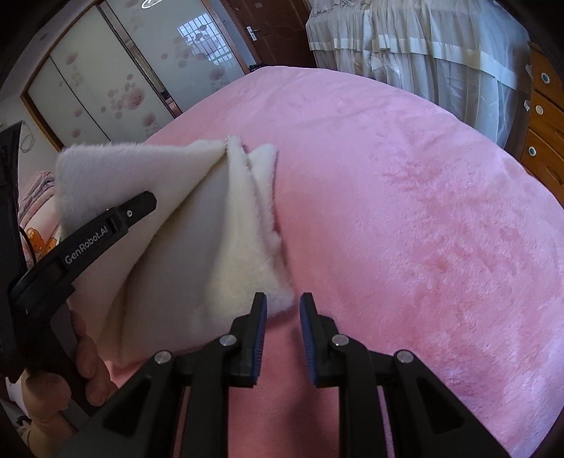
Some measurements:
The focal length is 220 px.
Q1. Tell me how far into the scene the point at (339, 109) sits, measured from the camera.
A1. 28.7 cm

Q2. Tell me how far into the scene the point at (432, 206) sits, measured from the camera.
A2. 14.7 cm

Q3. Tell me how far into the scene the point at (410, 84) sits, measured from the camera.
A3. 61.2 cm

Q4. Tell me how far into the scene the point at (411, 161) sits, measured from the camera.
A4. 18.0 cm

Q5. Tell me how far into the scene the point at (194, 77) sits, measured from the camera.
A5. 140.3 cm

